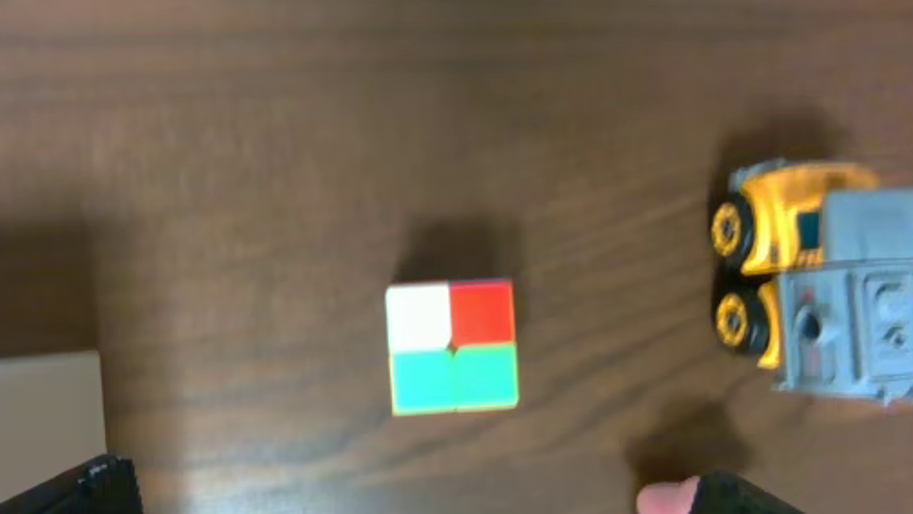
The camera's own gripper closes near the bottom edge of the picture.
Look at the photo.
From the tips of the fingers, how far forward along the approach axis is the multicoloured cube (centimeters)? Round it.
14 cm
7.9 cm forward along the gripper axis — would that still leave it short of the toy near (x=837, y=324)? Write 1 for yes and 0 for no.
1
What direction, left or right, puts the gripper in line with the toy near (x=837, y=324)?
right
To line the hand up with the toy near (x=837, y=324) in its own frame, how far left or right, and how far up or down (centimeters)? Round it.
right 16 cm; down 3 cm
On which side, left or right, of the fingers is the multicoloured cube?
right
